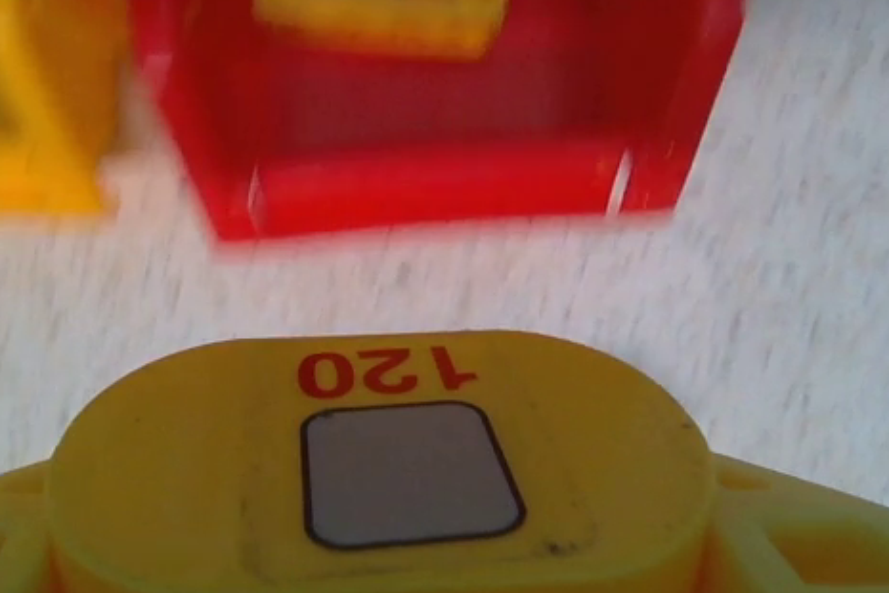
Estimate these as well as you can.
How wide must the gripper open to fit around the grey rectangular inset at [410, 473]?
1.8 cm

